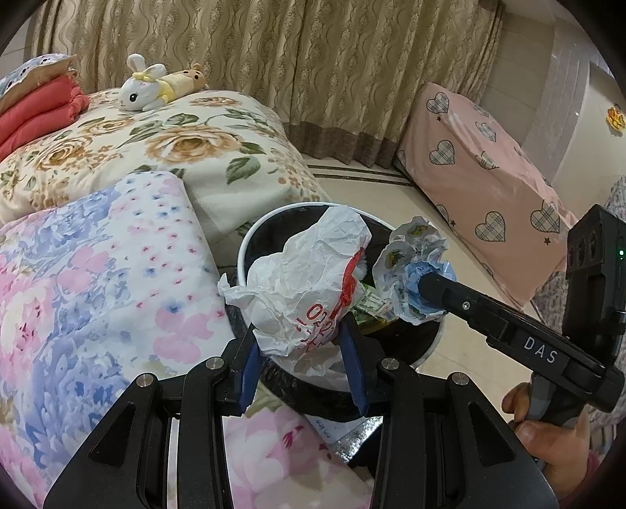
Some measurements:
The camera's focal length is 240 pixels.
* **point [114, 355] depth estimate (millimetres):** 140
* **foreground pick, point [468, 229] vs point [245, 443]:** point [245, 443]
* **point [342, 92] vs point [142, 355] farther:** point [342, 92]
* **depth at point [349, 62] (millimetres):** 1142
* **point [125, 92] distance from lens (millimetres):** 435
* **point [349, 62]–point [468, 229] distance (millimetres):** 1286
